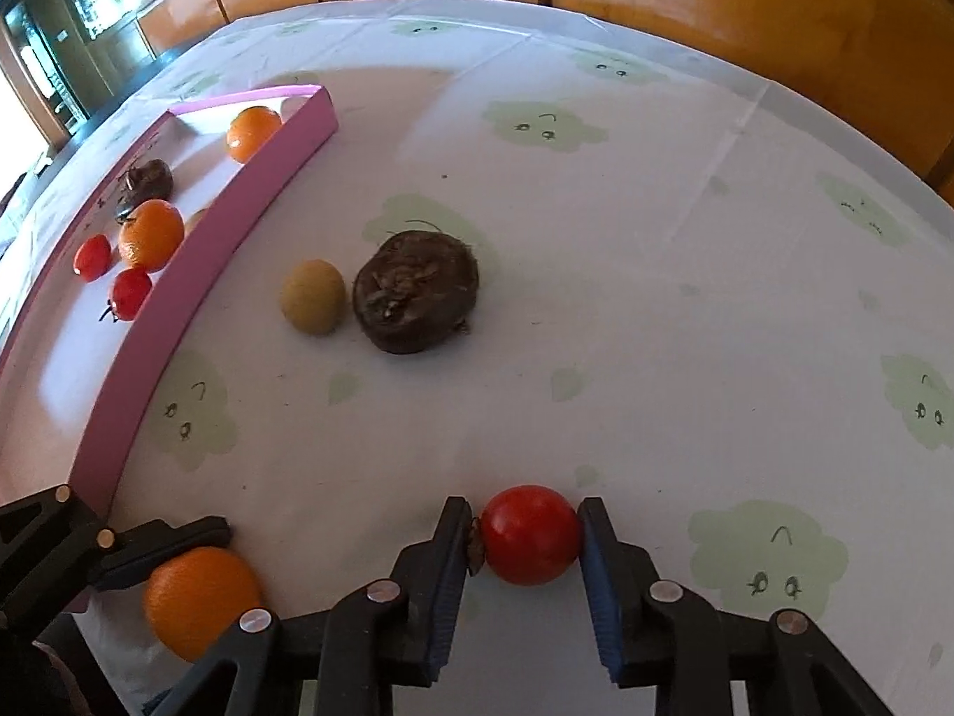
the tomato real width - 1.0 inches.
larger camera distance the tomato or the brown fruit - The brown fruit.
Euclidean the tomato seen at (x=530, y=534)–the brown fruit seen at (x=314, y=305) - 4.1 inches.
